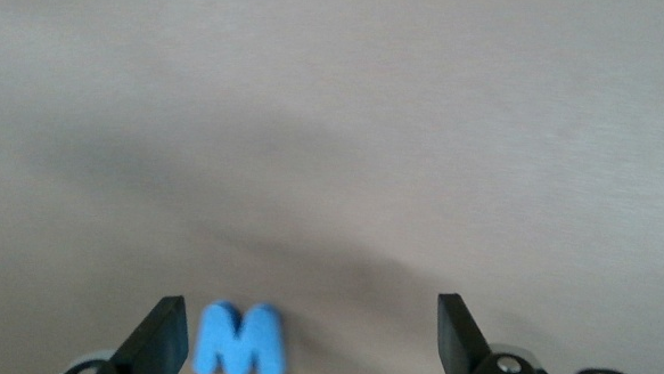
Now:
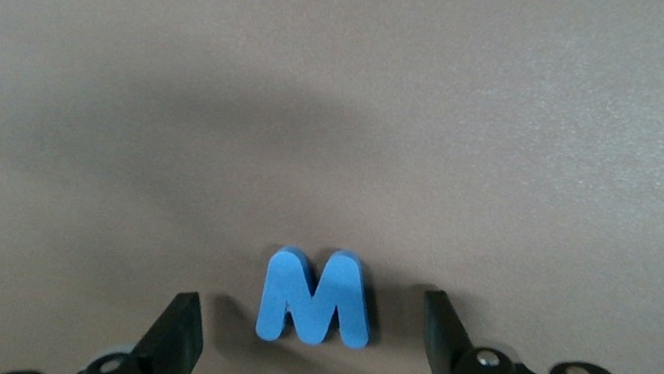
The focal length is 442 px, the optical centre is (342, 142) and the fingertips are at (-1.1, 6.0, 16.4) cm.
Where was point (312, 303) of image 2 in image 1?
[238, 347]
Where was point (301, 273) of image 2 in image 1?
[229, 322]
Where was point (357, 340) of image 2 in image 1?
out of view
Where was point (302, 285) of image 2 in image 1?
[230, 332]
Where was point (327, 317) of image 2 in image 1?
[249, 358]
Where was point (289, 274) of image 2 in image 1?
[219, 323]
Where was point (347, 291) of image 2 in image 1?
[267, 338]
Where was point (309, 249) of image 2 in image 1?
[239, 301]
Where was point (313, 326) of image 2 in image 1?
[238, 365]
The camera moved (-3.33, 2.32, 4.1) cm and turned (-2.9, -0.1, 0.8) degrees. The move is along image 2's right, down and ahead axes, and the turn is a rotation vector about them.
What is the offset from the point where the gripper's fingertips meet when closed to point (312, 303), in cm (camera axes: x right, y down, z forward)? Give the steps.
Same point in image 1: (238, 347)
Lens distortion: small
Corrected for the turn = (238, 347) rotated by (2.9, 0.1, -0.8) degrees = (244, 322)
Shift in x = 244 - 312 = -68 px
Pixels from centre = 244 - 342 = -98 px
Depth = (focal length * move right - pixels from centre * move ahead) / shift = (442 * (-3.33) - (-98) * 4.1) / (-68) = (-1471.86 - (-401.8)) / (-68) = -1070.06 / (-68) = 15.7 cm
Right of the camera = (x - centre x) * depth / focal length = (312 - 342) * 15.7 / 442 = -1.1 cm
Down from the camera = (y - centre y) * depth / focal length = (303 - 142) * 15.7 / 442 = 5.7 cm
From the fingertips = (right, down, depth) - fingertips = (-1.1, 5.7, 15.7) - (-1.1, 6.0, 16.4) = (0.0, -0.3, -0.7) cm
Between the fingers? yes
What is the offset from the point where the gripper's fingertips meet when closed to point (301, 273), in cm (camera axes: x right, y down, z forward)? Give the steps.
Same point in image 1: (229, 322)
Lens distortion: small
Corrected for the turn = (229, 322) rotated by (2.9, 0.1, -0.8) degrees = (234, 298)
Shift in x = 234 - 301 = -67 px
Pixels from centre = 234 - 342 = -108 px
Depth = (focal length * move right - pixels from centre * move ahead) / shift = (442 * (-3.33) - (-108) * 4.1) / (-67) = (-1471.86 - (-442.8)) / (-67) = -1029.06 / (-67) = 15.4 cm
Right of the camera = (x - centre x) * depth / focal length = (301 - 342) * 15.4 / 442 = -1.4 cm
Down from the camera = (y - centre y) * depth / focal length = (273 - 142) * 15.4 / 442 = 4.6 cm
From the fingertips = (right, down, depth) - fingertips = (-1.4, 4.6, 15.4) - (-1.1, 6.0, 16.4) = (-0.3, -1.4, -1.0) cm
Between the fingers? maybe
